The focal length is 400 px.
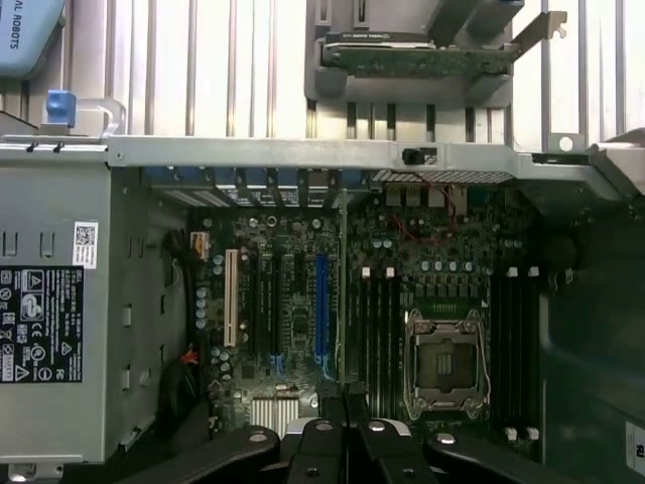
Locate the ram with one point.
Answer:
(344,292)

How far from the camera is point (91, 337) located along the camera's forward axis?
219 millimetres

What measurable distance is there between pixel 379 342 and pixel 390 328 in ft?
0.055

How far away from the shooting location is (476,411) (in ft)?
1.215

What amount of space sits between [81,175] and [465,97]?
347 mm

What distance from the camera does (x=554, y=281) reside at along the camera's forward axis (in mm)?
356

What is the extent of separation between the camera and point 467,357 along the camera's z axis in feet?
1.215

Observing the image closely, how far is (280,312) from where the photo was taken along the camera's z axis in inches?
14.25

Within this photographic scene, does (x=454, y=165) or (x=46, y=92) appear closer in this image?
(x=454, y=165)

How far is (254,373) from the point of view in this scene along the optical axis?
1.197 ft

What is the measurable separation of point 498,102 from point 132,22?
1.221 feet

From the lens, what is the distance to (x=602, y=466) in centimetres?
29.5

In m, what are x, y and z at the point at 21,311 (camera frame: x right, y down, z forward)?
(-0.166, 0.036, 0.217)

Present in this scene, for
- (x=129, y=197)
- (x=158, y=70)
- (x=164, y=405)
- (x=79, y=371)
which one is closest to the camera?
(x=79, y=371)

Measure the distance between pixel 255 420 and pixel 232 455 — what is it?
29.1 centimetres

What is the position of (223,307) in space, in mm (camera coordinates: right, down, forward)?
(-91, 55, 365)

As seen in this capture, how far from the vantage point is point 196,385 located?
1.108 feet
